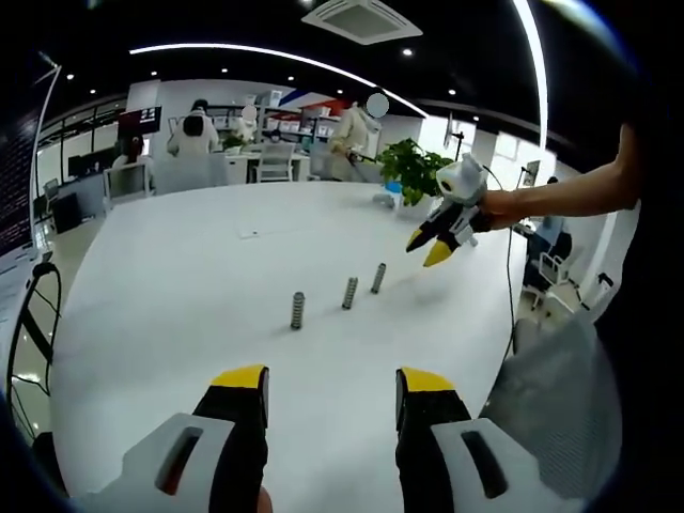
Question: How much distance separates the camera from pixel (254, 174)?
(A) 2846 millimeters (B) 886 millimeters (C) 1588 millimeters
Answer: A

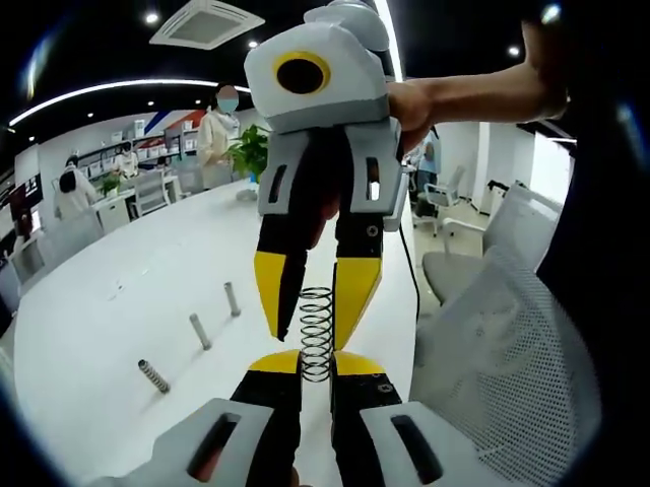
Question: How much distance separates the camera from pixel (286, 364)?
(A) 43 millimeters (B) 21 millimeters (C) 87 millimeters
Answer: C

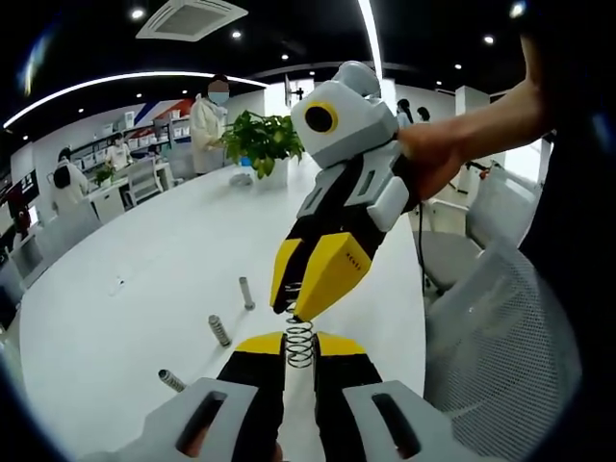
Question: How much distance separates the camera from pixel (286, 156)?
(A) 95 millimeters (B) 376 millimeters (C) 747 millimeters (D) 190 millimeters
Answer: C

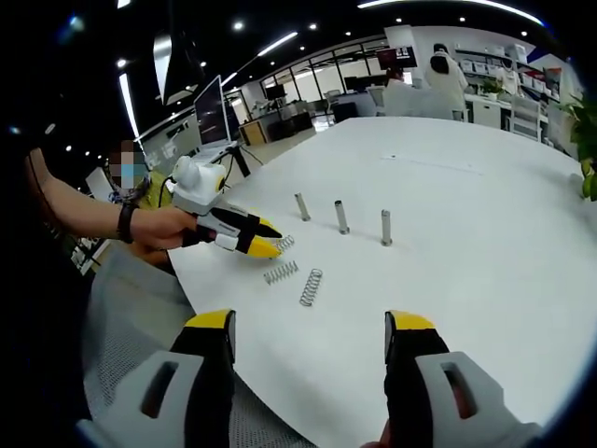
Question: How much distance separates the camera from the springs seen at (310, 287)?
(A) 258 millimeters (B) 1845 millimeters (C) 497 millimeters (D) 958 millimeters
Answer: A

